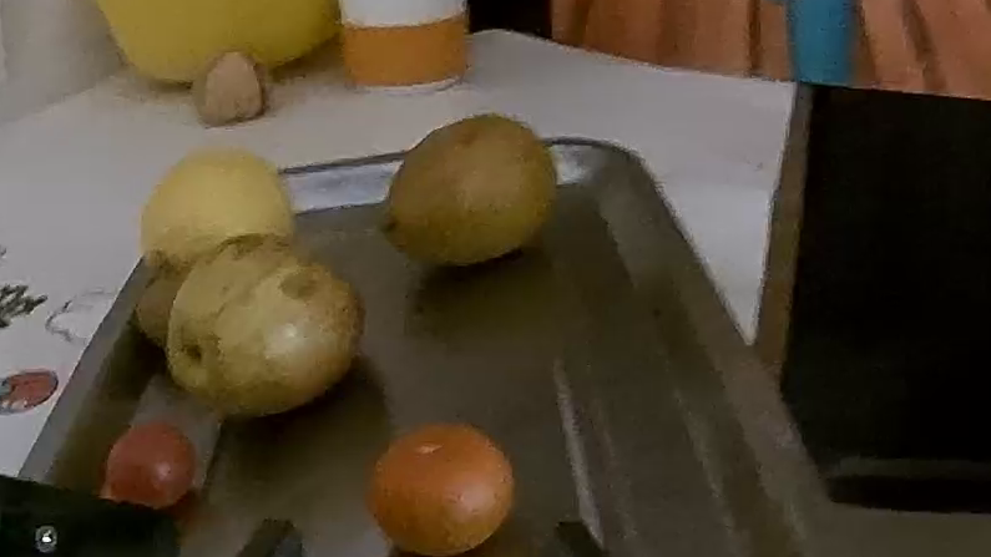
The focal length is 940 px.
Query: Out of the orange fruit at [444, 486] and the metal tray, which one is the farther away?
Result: The metal tray.
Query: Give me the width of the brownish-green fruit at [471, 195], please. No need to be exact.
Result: 2 in.
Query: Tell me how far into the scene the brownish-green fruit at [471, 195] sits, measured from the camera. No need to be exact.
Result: 12 in.
